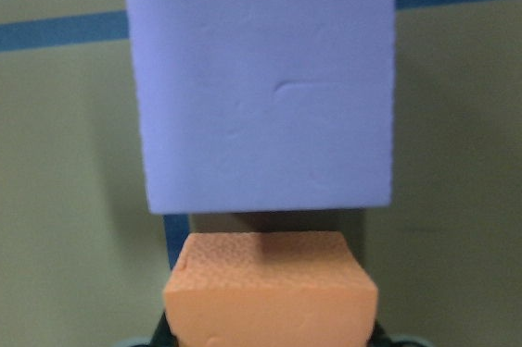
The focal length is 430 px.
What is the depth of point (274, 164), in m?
0.103
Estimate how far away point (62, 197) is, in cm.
17.3
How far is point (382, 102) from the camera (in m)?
0.099
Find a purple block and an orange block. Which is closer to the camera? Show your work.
Purple block: at (265, 82), depth ≈ 9.9 cm
Orange block: at (272, 310), depth ≈ 12.1 cm
Comparison: 9.9 < 12.1
Closer to the camera: purple block
